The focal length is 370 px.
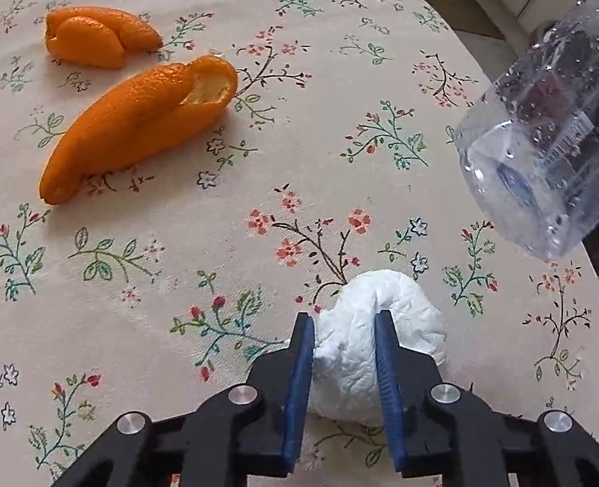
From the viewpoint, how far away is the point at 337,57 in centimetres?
20.8

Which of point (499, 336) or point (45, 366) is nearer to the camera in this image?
point (45, 366)

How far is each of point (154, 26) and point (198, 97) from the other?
9.8 cm

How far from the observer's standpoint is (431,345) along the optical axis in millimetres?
117

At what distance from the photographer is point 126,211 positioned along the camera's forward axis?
152mm

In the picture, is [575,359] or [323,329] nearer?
[323,329]

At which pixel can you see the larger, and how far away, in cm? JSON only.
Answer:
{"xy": [136, 126], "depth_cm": 14.2}

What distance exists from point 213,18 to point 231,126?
0.318 feet

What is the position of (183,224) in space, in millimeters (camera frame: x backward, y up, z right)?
(-154, 8, -50)

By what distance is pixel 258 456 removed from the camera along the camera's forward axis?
0.212ft

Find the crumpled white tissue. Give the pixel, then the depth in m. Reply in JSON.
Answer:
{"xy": [350, 353], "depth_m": 0.112}

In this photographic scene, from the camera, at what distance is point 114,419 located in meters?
0.120

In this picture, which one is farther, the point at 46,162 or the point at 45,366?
the point at 46,162

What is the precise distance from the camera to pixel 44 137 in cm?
15.9

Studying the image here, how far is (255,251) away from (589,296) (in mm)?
195

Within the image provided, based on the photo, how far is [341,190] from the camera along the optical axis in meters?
0.172

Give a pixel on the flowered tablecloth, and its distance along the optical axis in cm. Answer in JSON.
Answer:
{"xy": [172, 258], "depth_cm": 14.8}

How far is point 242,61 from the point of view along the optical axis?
194 millimetres

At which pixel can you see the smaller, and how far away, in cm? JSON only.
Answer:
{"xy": [97, 33], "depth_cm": 16.2}

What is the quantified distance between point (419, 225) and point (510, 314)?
66 mm

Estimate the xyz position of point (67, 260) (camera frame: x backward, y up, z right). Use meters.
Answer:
(-0.140, -0.008, -0.103)
